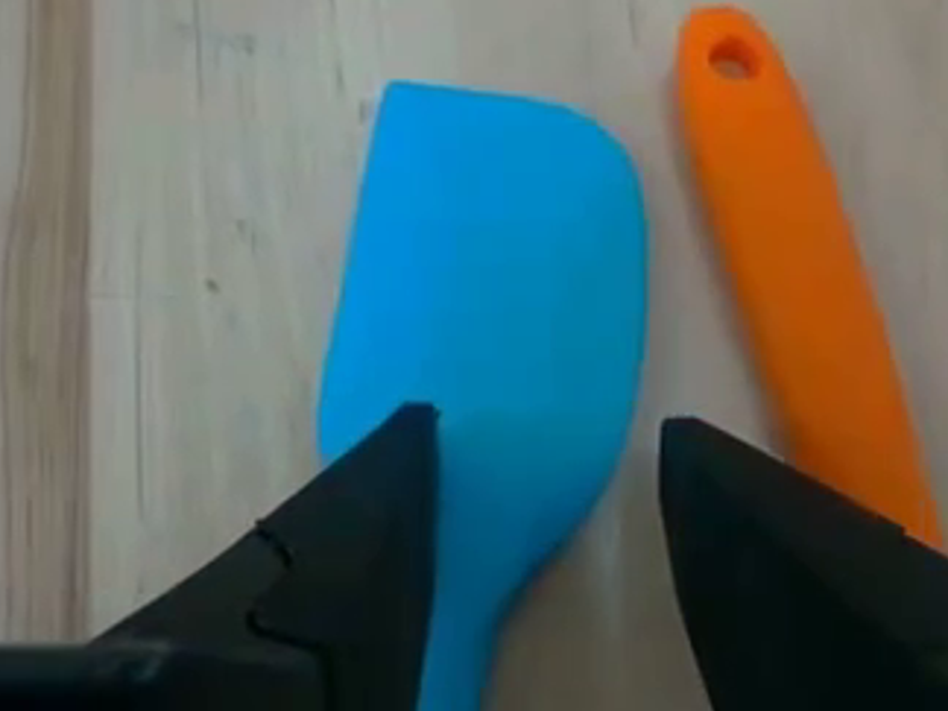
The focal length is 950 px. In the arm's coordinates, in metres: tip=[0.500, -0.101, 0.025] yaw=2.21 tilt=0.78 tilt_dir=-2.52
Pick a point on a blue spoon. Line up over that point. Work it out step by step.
Blue spoon: pixel (493, 288)
Spot straight below the gripper: (550, 456)
Offset right in the picture ≈ -0.006 m
Offset up in the picture ≈ 0.021 m
Picture right, in the arm's axes = (cos(yaw), sin(yaw)) = (cos(2.21), sin(2.21)) = (-0.597, 0.803)
Picture up, in the arm's axes = (-sin(yaw), cos(yaw)) = (-0.803, -0.597)
Move = offset right * picture right + offset up * picture up = -0.006 * (-0.597, 0.803) + 0.021 * (-0.803, -0.597) = (-0.013, -0.017) m
Goal = tip + move = (0.500, -0.101) + (-0.013, -0.017) = (0.487, -0.118) m
Distance to move = sqrt((-0.013)^2 + (-0.017)^2) = 0.021 m
Lined up before moving (within 0.02 m)? 0.021 >= 0.02, so no
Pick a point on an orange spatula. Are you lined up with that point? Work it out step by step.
Orange spatula: pixel (759, 159)
Spot straight below the gripper: (550, 456)
Offset right in the picture ≈ 0.028 m
Offset up in the picture ≈ 0.038 m
Picture right, in the arm's axes = (cos(yaw), sin(yaw)) = (cos(2.21), sin(2.21)) = (-0.597, 0.803)
Picture up, in the arm's axes = (-sin(yaw), cos(yaw)) = (-0.803, -0.597)
Move = offset right * picture right + offset up * picture up = 0.028 * (-0.597, 0.803) + 0.038 * (-0.803, -0.597) = (-0.047, 0.000) m
Goal = tip + move = (0.500, -0.101) + (-0.047, 0.000) = (0.453, -0.101) m
Distance to move = sqrt((-0.047)^2 + 0.000^2) = 0.047 m
Lined up (within 0.02 m)? 0.047 >= 0.02, so no
